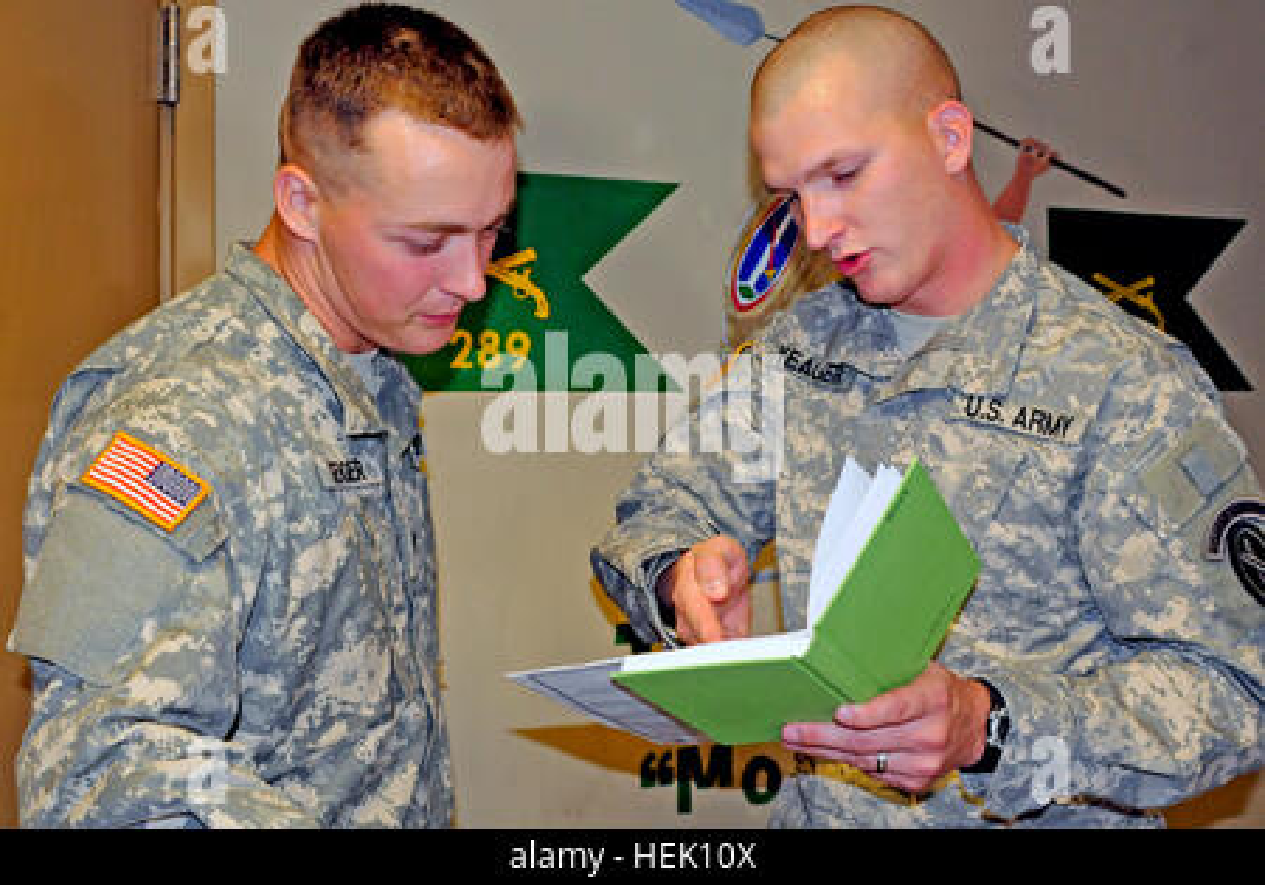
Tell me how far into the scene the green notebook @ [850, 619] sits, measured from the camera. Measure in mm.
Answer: About 1295 mm.
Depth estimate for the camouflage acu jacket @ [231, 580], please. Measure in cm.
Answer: About 141.7 cm.
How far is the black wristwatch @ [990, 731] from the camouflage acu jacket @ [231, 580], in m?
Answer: About 0.571 m.
